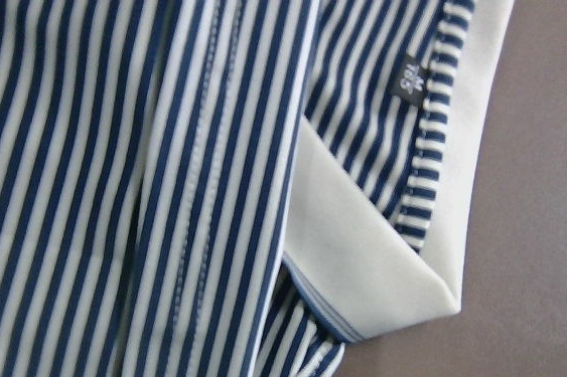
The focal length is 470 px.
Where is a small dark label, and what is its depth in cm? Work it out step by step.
Position in the image: (409, 82)
Endpoints: (397, 73), (425, 86)
Size in the image = sqrt((425 - 397)**2 + (86 - 73)**2) = 31 px
True size ~ 1.1 cm
Distance = focal length * true size / size in the image = 470 * 1.1 / 31 = 16.7 cm
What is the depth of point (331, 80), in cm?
15.1
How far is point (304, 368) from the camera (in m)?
0.148
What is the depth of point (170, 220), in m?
0.132
